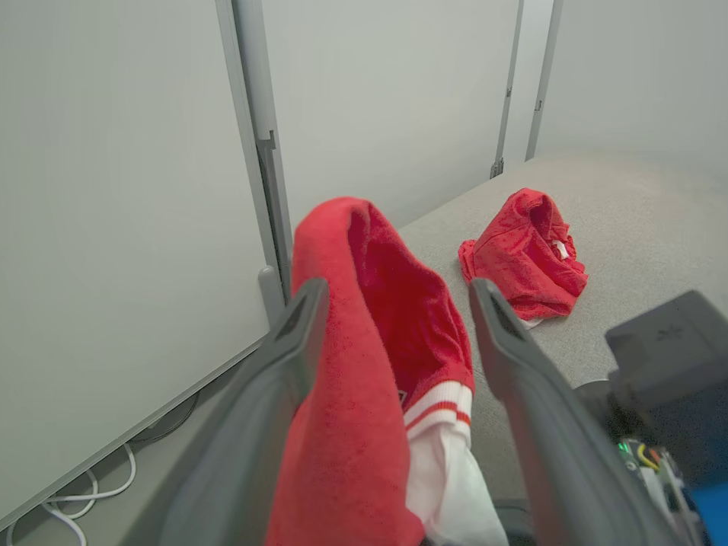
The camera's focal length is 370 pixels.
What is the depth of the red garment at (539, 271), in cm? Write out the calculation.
Physical size: about 13.6 cm
Opposite edges: (491, 222), (573, 306)
Apparent size = sqrt((573 - 491)^2 + (306 - 222)^2) = 117 px
Depth = focal length * physical size / apparent size = 370 * 13.6 / 117 = 43.0 cm
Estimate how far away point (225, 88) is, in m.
0.582
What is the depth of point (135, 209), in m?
0.529
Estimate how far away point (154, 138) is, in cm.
52.3
